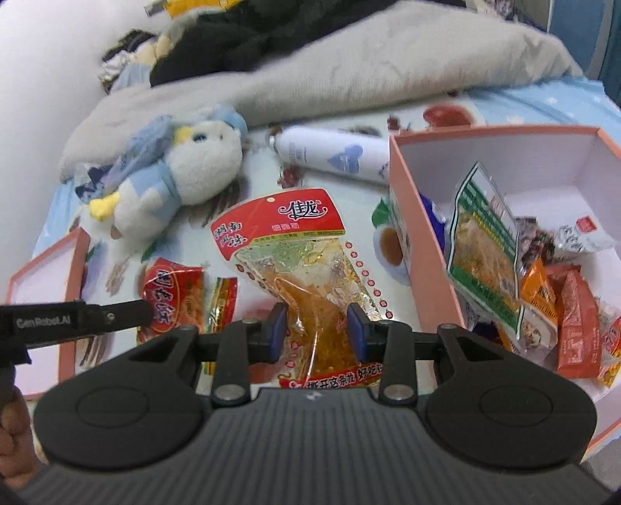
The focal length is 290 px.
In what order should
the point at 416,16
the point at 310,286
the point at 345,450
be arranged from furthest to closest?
the point at 416,16, the point at 310,286, the point at 345,450

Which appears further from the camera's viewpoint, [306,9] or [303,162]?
[306,9]

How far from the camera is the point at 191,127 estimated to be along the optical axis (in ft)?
1.214

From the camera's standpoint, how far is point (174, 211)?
392 millimetres

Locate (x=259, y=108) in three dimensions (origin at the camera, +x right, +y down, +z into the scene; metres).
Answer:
(-0.097, -0.235, 0.464)

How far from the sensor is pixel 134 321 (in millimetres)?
167

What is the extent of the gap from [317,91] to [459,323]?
1.422 feet

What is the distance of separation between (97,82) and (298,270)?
1.948 m

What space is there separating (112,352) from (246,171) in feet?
1.135

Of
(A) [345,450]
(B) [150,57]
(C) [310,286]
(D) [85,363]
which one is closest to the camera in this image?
(A) [345,450]

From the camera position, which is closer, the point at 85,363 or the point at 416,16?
the point at 85,363

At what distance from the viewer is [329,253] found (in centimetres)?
16.8

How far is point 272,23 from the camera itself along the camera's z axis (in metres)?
0.559

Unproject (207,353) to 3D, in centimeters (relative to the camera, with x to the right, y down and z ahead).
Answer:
(-3.4, 3.6, 8.3)

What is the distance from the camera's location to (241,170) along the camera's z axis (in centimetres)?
45.0

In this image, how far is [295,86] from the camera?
0.448 metres

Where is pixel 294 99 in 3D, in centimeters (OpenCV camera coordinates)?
(-3.4, -24.5, 45.4)

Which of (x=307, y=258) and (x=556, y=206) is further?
(x=556, y=206)

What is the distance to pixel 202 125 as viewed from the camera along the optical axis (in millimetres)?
378

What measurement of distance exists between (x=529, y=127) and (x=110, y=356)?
23.89 inches

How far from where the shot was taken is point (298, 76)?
454 millimetres

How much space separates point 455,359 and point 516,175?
1.145ft

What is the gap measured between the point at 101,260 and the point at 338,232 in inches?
17.82
